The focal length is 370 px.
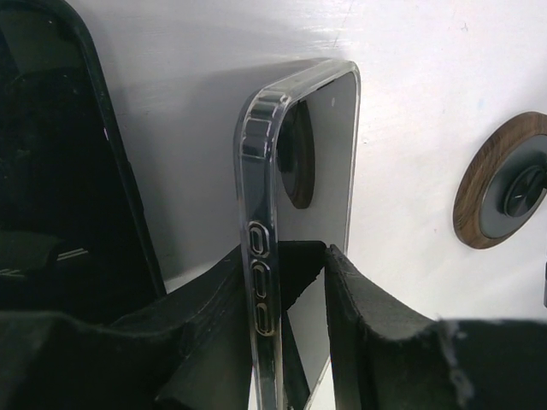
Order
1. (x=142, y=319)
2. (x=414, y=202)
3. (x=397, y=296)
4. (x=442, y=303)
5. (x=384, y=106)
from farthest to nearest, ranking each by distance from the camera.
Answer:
(x=442, y=303)
(x=397, y=296)
(x=414, y=202)
(x=384, y=106)
(x=142, y=319)

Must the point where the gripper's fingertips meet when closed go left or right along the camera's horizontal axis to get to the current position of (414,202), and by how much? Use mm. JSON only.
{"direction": "right", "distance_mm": 70}

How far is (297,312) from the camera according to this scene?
0.399ft

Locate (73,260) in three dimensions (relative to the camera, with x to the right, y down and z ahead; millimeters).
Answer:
(-62, 17, 120)

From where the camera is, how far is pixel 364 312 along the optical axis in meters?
0.078

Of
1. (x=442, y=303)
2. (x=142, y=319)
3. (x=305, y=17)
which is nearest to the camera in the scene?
(x=142, y=319)

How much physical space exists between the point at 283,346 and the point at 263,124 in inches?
2.66

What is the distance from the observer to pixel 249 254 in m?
0.096

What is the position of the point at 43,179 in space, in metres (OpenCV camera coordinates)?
(-0.063, -0.007, 0.106)

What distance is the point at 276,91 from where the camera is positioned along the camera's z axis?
91 mm

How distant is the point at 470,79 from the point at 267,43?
0.361 ft

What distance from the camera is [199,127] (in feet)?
0.420

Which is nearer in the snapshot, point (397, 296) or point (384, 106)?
point (384, 106)

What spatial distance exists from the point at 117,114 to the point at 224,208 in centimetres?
5.1

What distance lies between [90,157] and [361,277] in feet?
0.274

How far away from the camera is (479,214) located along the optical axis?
0.712 feet

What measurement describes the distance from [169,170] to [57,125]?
37 millimetres

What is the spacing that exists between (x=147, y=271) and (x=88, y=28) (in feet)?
0.255

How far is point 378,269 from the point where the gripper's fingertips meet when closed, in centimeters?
8.1

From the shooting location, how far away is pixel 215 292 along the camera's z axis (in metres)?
0.093

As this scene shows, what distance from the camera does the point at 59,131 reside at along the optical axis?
102 mm

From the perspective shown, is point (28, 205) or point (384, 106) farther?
point (384, 106)

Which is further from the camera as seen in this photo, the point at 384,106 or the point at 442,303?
the point at 442,303

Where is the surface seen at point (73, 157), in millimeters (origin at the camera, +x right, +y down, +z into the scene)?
(-55, -13, 106)

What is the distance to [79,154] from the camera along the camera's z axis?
107 millimetres

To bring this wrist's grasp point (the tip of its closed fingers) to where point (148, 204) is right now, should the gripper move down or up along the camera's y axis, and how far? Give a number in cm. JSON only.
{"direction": "up", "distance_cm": 1.8}

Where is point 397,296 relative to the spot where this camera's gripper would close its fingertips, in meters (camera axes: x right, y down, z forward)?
(0.072, 0.041, 0.081)
